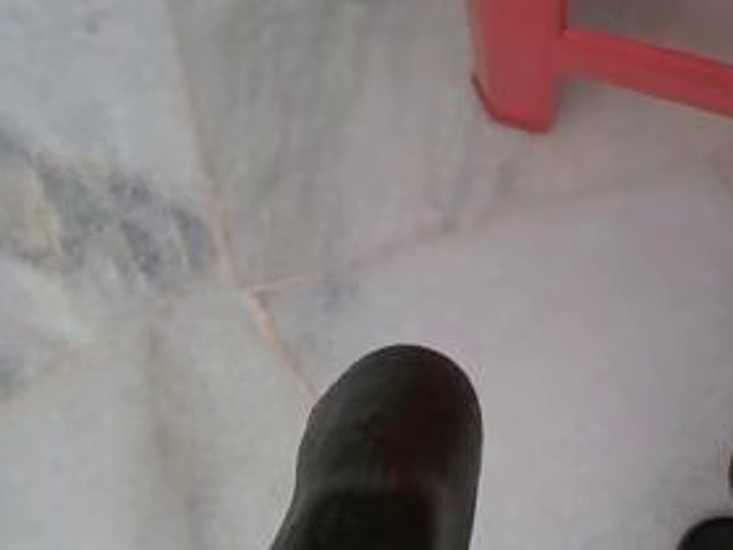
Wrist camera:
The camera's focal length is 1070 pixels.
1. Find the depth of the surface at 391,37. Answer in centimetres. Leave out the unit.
71.2
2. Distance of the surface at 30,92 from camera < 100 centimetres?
yes
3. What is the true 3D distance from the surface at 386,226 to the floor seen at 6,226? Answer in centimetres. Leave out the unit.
26.3
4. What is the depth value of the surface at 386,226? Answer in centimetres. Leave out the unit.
68.9
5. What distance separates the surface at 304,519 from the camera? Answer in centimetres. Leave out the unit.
7.7
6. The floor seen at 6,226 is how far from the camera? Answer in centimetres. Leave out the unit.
76.5
